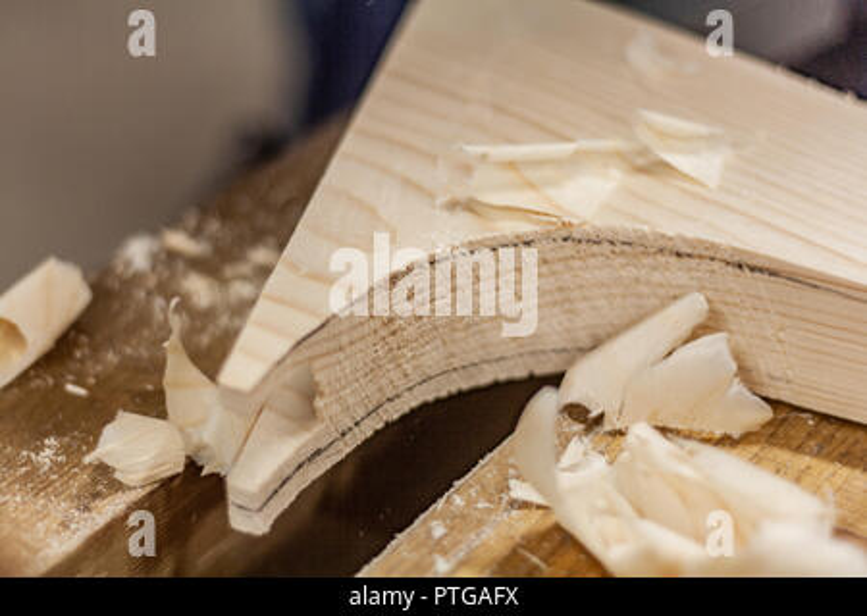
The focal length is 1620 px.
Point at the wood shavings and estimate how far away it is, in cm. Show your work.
Pixel: (665, 378)
Endpoints: (571, 368), (769, 407)
Size in pixels = sqrt((769 - 571)**2 + (407 - 368)**2) = 202 px
Actual size ~ 4.7 cm
Distance from the camera = focal length * actual size / size in pixels = 1620 * 4.7 / 202 = 37.7 cm
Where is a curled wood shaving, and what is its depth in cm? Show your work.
Pixel: (139, 449)
Endpoints: (97, 445), (183, 453)
Size in pixels = sqrt((183 - 97)**2 + (453 - 445)**2) = 86 px
Actual size ~ 2.0 cm
Distance from the camera = focal length * actual size / size in pixels = 1620 * 2.0 / 86 = 37.7 cm
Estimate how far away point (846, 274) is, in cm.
36.4
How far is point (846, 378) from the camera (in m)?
0.38
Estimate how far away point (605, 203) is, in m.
0.38
